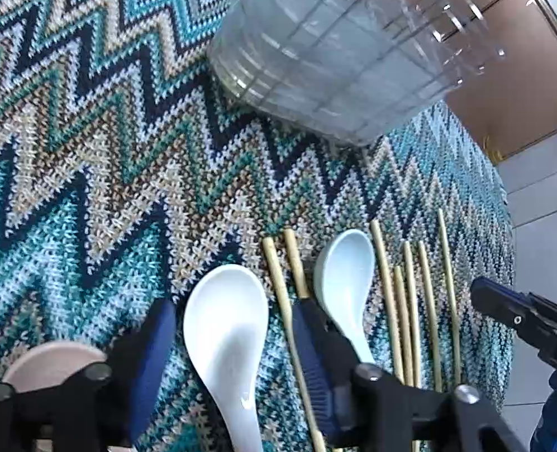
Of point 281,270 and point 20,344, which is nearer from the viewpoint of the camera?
point 20,344

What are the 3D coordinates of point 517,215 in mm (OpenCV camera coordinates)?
(796, -29, 931)

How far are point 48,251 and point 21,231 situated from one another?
15 millimetres

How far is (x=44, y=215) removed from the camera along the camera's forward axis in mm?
124

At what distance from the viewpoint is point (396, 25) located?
5.66 inches

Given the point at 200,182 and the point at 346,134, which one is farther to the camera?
the point at 346,134

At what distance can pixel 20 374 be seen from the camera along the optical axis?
8.2 centimetres

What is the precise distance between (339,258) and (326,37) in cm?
11.6

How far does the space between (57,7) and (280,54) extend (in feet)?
0.48

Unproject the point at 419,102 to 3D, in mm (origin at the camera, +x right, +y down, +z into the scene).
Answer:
(92, -77, 196)

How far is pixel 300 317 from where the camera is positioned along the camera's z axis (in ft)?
0.36

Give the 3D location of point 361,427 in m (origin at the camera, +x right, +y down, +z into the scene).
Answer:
(0.020, 0.046, 0.068)

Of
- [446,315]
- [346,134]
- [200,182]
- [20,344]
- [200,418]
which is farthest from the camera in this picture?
[446,315]

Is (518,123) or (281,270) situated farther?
(518,123)

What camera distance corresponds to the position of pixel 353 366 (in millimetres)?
83

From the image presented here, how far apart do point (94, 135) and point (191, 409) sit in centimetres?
13.9

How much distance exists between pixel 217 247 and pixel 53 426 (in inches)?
4.83

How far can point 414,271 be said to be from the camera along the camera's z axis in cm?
25.4

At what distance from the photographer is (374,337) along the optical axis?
21.0 centimetres

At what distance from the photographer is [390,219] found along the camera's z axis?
255 millimetres

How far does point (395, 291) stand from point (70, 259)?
20.6cm

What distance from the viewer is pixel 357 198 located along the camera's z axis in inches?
9.42

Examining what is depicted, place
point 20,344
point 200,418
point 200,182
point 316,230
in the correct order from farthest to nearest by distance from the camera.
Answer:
point 316,230 → point 200,182 → point 200,418 → point 20,344
